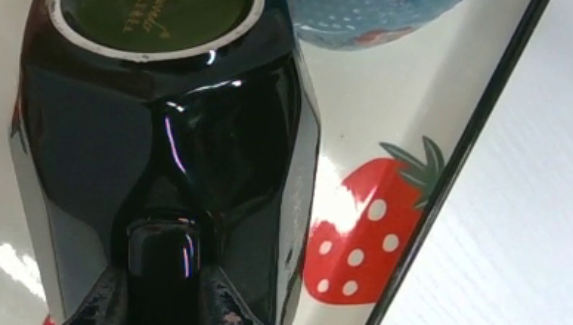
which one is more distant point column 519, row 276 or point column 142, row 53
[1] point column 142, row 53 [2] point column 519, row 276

2

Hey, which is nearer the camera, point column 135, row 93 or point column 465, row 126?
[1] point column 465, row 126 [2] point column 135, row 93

2

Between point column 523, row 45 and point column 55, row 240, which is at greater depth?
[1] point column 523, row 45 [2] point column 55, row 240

1

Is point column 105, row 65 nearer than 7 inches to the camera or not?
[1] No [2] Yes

2

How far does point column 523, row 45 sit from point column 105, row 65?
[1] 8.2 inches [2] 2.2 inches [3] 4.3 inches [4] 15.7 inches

1

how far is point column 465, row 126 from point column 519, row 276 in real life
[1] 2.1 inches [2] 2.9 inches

2

